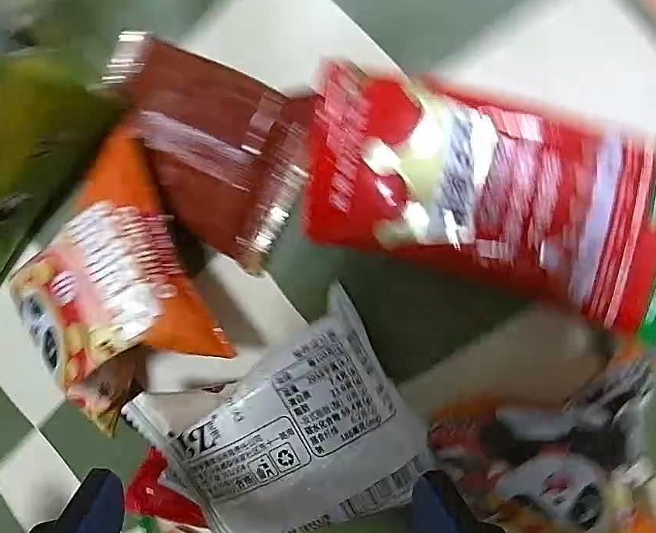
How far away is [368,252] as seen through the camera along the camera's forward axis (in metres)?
0.16

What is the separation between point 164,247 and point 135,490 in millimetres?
92

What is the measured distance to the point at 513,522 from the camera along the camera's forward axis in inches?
5.38

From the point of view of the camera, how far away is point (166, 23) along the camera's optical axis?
172mm

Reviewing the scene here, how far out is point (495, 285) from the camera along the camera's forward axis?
0.15 m

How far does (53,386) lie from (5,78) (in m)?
0.15

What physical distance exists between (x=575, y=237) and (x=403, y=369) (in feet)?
0.24

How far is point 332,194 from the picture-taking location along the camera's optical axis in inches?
6.10

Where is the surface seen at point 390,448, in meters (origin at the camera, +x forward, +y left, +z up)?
(0.152, -0.022, -0.060)

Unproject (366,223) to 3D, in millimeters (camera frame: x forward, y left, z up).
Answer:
(153, -12, 14)

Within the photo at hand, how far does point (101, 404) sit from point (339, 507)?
0.10m

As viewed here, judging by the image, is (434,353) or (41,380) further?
(41,380)

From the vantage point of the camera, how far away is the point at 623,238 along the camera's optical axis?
12.7 cm

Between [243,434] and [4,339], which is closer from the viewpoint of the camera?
[243,434]

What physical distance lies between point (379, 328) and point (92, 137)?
133mm

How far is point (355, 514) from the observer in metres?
0.15

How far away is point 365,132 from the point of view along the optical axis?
0.495ft

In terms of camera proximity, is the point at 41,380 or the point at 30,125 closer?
the point at 30,125

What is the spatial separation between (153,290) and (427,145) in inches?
3.90

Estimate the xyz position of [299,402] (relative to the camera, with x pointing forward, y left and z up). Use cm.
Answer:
(14.8, 0.9, -4.3)

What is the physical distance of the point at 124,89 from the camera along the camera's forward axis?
0.17 m
